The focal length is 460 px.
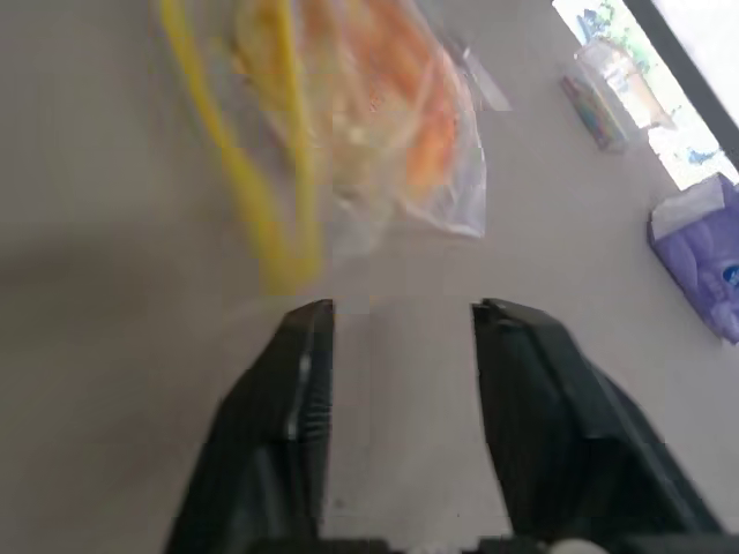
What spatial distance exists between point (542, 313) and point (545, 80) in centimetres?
43.3

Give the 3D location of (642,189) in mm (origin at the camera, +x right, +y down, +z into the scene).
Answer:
(298, -94, 478)

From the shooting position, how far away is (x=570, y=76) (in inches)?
17.83

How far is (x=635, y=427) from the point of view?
62mm

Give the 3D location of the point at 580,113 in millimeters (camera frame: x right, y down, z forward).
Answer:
(221, -168, 457)

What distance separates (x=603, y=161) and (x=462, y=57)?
20.9 centimetres

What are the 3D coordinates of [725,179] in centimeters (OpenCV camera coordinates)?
(32.3, -8.8, 39.7)

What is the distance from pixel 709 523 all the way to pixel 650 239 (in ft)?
1.404

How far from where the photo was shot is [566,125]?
0.418 m

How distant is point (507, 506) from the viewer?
77 mm

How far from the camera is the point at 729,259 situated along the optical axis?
1.210 ft

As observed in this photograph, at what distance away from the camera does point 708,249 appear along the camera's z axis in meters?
0.375

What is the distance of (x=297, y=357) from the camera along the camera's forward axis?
2.81 inches

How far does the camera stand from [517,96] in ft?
1.193

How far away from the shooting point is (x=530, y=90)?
1.297 feet
